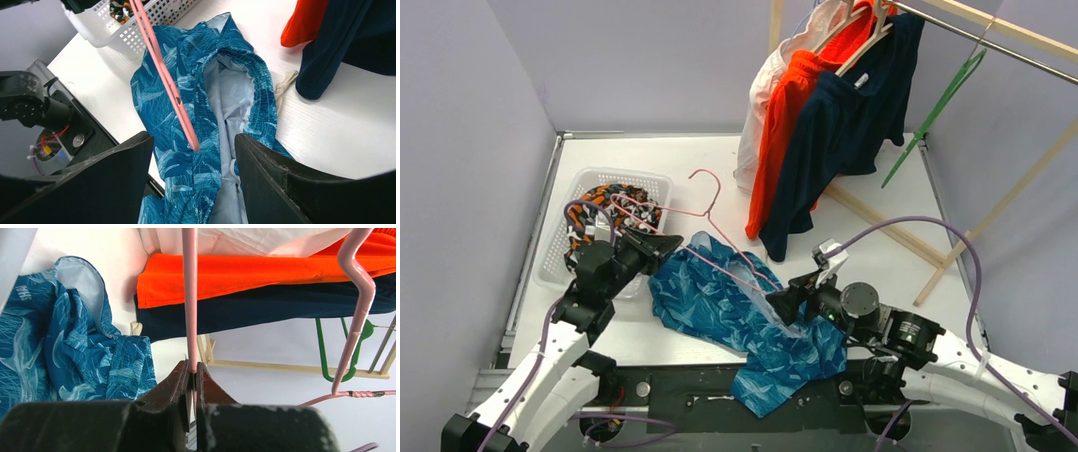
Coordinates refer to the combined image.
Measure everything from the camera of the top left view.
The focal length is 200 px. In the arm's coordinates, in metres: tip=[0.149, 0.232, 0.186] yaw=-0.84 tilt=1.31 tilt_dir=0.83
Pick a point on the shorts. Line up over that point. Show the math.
Shorts: at (158, 102)
Where the gripper would land: (231, 165)
Gap right in the picture ≈ -0.127 m
Gap up in the picture ≈ 0.119 m
Picture right, in the arm's axes = (cos(yaw), sin(yaw)) = (cos(-0.84), sin(-0.84)) = (0.667, -0.745)
Picture up, in the arm's axes = (-sin(yaw), cos(yaw)) = (0.745, 0.667)
Move = gap right × picture right + gap up × picture up = -0.127 × (0.667, -0.745) + 0.119 × (0.745, 0.667) = (0.004, 0.174) m
Goal = tip + move = (0.149, 0.232) + (0.004, 0.174) = (0.153, 0.406) m
Length of the move = √(0.004² + 0.174²) = 0.174 m
Lined up before the move (within 0.02 m)? 0.174 ≥ 0.02, so no
